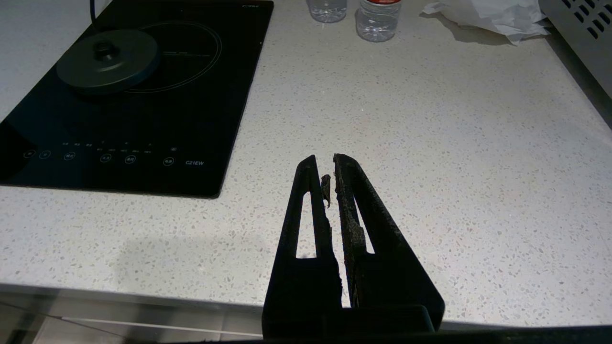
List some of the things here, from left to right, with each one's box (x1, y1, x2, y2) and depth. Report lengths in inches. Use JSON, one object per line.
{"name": "black induction cooktop", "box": [0, 0, 273, 197], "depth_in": 14.7}
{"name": "clear plastic bottle", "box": [356, 0, 401, 42], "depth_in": 17.7}

